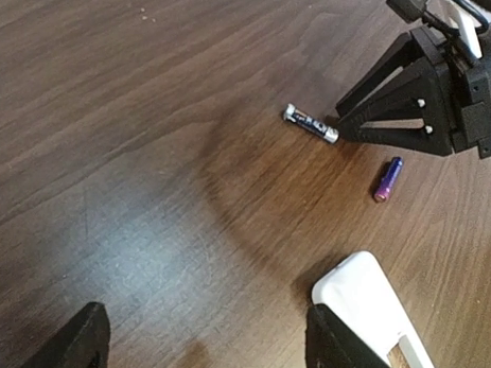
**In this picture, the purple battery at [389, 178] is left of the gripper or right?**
right

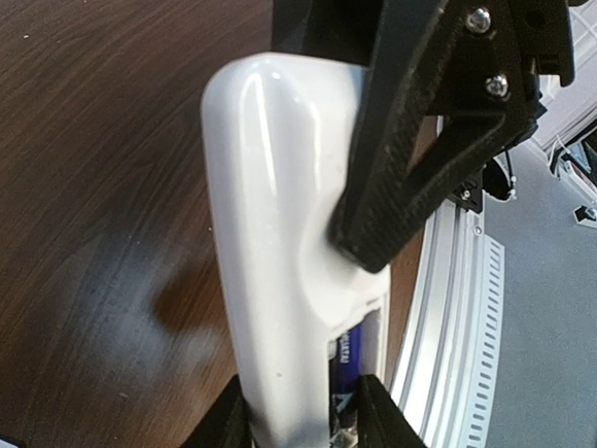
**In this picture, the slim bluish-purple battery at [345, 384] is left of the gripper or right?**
right

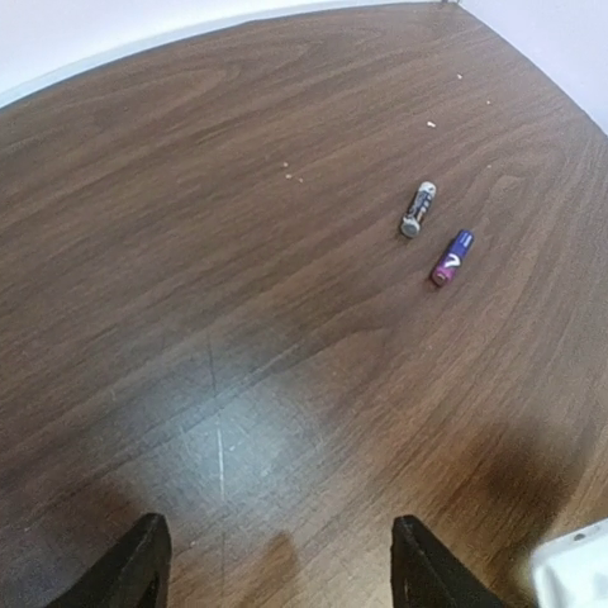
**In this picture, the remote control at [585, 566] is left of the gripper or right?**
right

